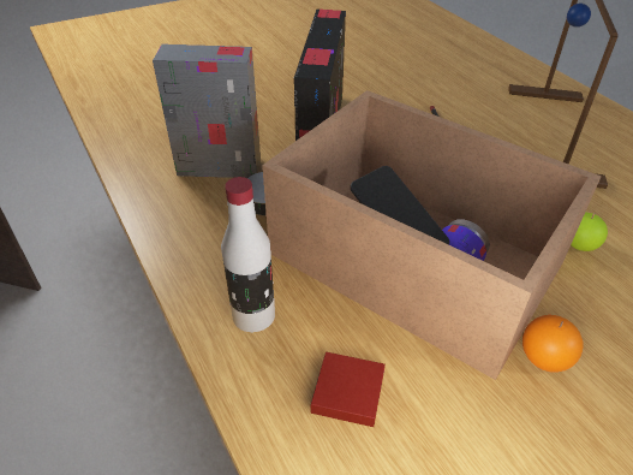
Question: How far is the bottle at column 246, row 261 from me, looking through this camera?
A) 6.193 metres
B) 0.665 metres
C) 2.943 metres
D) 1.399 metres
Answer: B

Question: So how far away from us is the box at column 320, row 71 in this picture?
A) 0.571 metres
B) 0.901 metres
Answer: B

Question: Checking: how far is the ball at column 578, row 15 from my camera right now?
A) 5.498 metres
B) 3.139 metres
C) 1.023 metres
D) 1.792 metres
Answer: C

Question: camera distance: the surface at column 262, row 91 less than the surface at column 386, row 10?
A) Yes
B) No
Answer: A

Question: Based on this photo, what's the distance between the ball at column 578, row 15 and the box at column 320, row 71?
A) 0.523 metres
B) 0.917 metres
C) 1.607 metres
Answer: A

